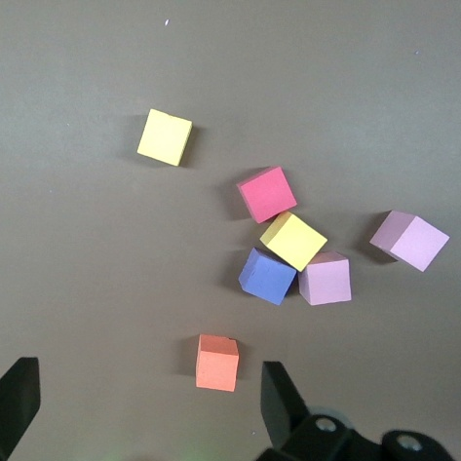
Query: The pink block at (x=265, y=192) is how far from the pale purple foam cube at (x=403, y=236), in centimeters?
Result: 20.4 centimeters.
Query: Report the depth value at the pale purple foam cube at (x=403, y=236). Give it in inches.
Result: 20.7 inches.
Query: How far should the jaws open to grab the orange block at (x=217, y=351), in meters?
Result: 0.062 meters.
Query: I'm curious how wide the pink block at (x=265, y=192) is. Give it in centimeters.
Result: 6.4 centimeters.
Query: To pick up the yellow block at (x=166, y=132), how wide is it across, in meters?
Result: 0.060 meters.
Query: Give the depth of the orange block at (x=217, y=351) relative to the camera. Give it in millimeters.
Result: 587 millimeters.
